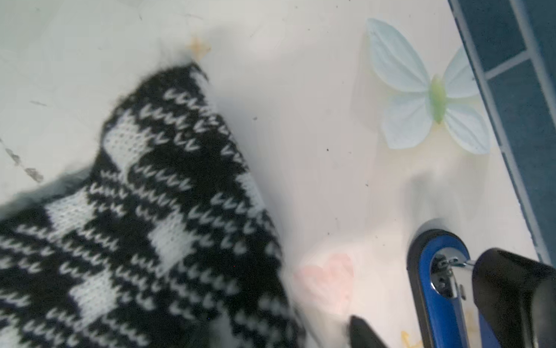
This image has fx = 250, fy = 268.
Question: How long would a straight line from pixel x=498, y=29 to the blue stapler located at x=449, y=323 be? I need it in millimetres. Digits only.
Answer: 212

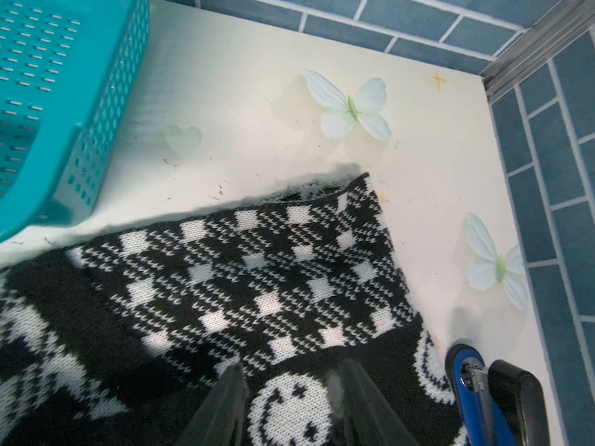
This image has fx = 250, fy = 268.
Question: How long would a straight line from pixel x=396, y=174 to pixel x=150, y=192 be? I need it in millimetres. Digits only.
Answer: 260

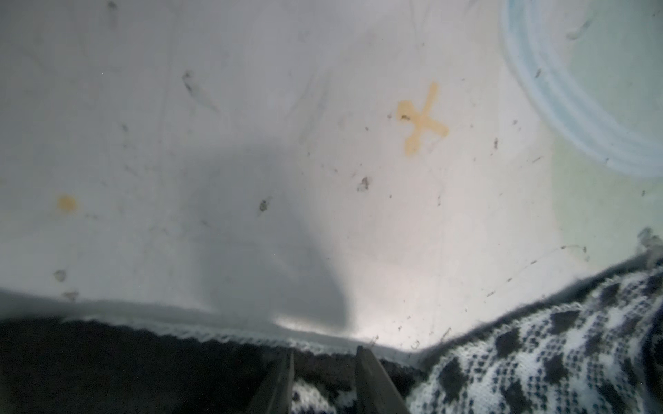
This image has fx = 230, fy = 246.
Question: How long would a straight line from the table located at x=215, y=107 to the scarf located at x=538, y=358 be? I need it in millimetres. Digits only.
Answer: 209

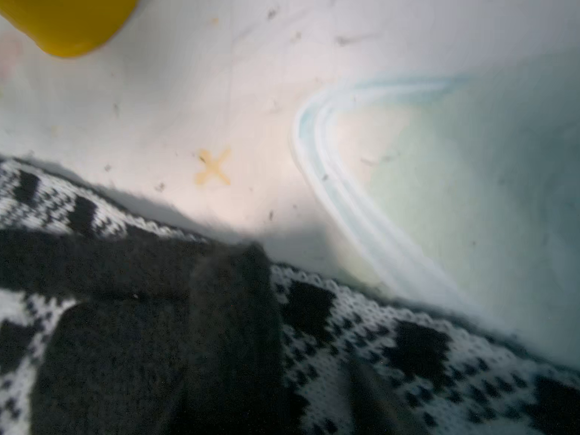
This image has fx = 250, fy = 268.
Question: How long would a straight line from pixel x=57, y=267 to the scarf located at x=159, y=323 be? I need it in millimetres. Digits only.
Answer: 65

